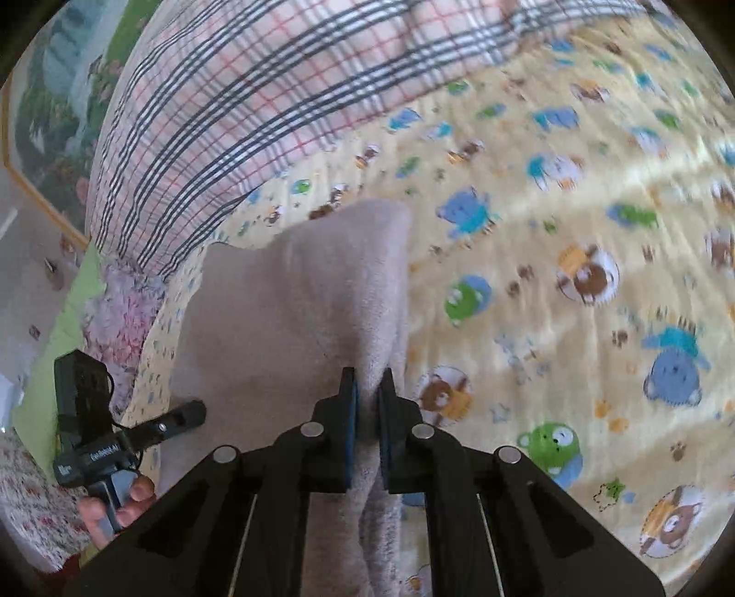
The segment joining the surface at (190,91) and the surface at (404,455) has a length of 43 cm.
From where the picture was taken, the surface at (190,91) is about 23 cm away.
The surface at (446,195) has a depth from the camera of 17 cm.
